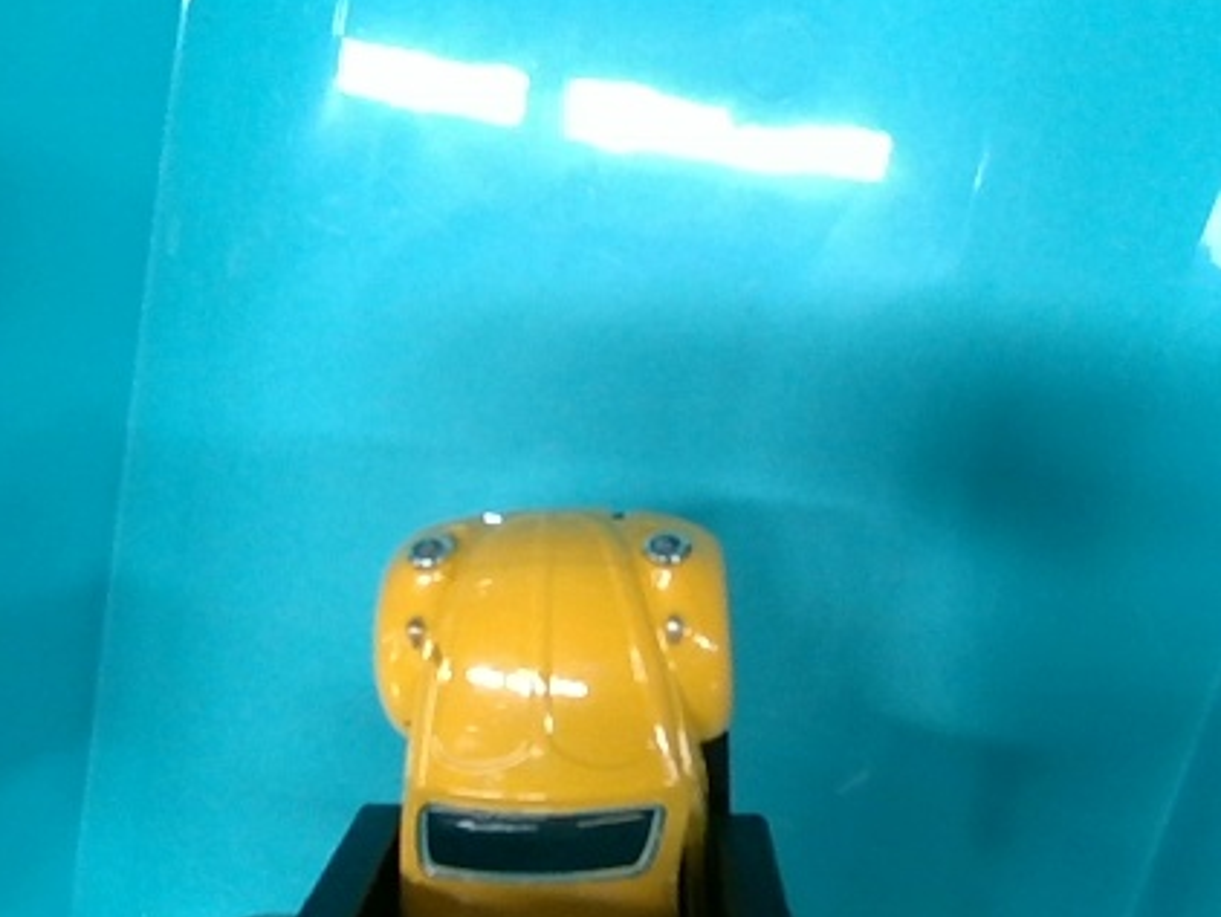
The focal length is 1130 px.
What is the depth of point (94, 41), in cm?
20.1
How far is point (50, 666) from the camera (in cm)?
23.4
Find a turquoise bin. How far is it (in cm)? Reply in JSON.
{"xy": [999, 201], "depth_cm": 20.6}
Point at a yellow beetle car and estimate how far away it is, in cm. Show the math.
Position in the image: (554, 643)
Endpoints: (400, 841), (701, 841)
Apparent size = 701 − 400 = 301 px
Real size ≈ 3.7 cm
Distance = focal length × real size / apparent size = 1130 × 3.7 / 301 = 13.9 cm
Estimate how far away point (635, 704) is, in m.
0.139
